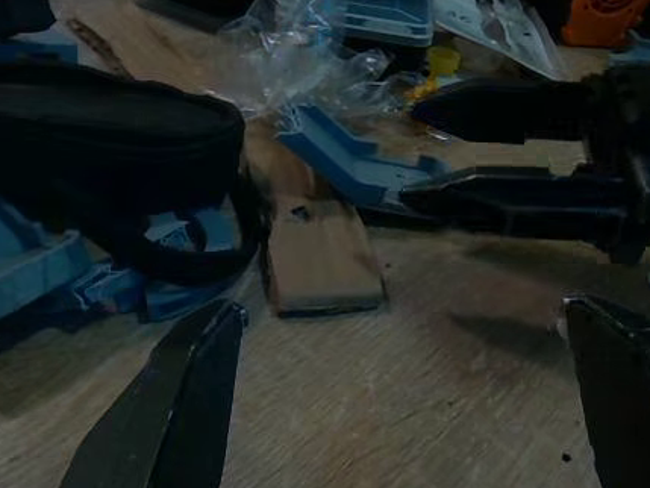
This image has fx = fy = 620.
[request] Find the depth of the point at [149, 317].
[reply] 22.0 centimetres
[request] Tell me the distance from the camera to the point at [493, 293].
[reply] 25.2 centimetres
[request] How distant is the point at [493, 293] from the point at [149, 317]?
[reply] 13.7 centimetres
